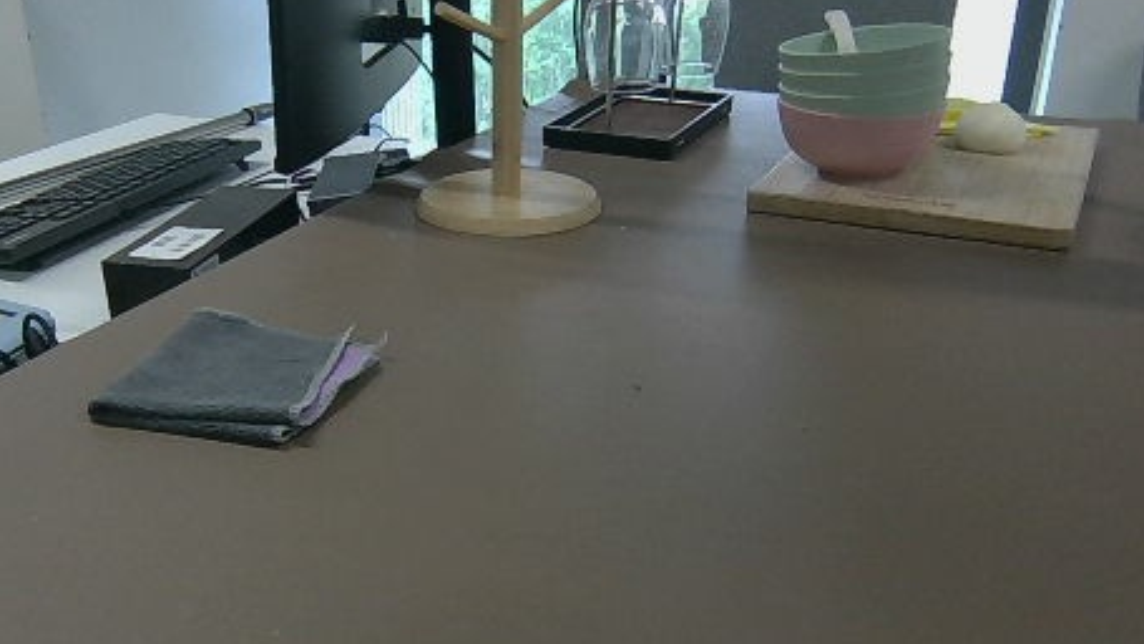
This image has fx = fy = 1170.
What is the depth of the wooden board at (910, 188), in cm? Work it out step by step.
Actual size: about 25.4 cm
Edge pixels: (753, 188), (1084, 188)
Size in pixels = 1084 - 753 = 331 px
Depth = focal length * actual size / size in pixels = 1170 * 25.4 / 331 = 89.8 cm
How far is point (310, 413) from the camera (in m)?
0.602
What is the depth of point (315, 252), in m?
0.849
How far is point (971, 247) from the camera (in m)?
0.824
